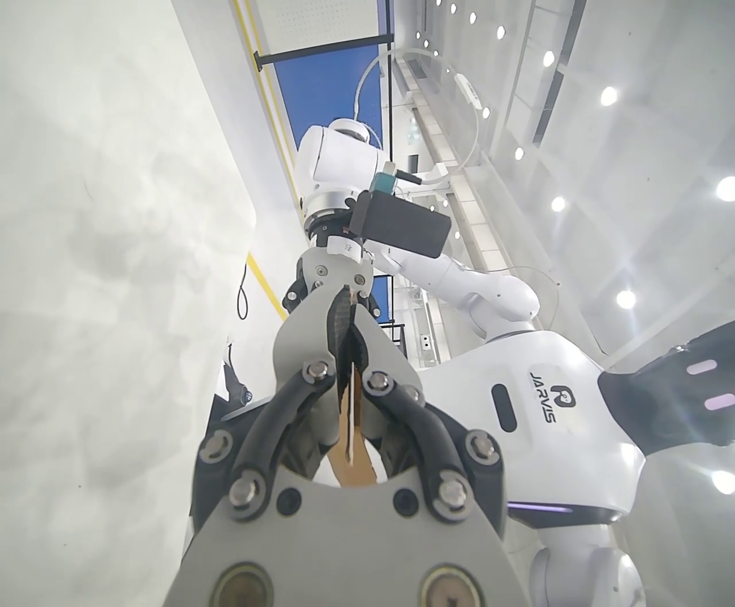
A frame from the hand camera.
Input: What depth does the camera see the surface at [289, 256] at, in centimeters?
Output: roughly 284.5 cm
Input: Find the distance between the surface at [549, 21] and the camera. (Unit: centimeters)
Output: roughly 333.1 cm
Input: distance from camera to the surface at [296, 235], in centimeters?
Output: roughly 317.3 cm
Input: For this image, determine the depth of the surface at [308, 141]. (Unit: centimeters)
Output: roughly 29.5 cm
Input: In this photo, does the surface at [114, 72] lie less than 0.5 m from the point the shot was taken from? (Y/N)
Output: Y
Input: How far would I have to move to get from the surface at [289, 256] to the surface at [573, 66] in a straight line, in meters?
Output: roughly 4.405 m
